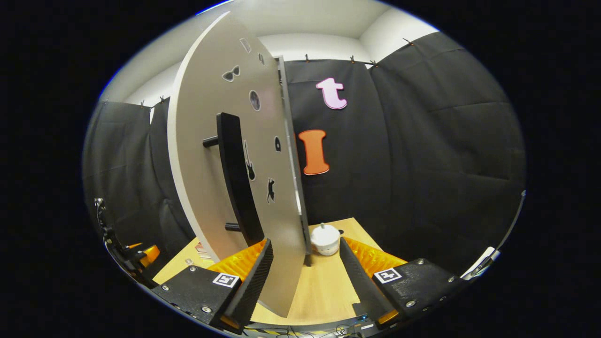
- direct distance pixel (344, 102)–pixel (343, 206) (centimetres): 92.1
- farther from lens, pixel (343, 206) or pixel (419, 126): pixel (343, 206)
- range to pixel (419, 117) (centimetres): 71.3
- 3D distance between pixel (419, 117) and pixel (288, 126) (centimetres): 89.6
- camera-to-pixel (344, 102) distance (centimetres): 102.8
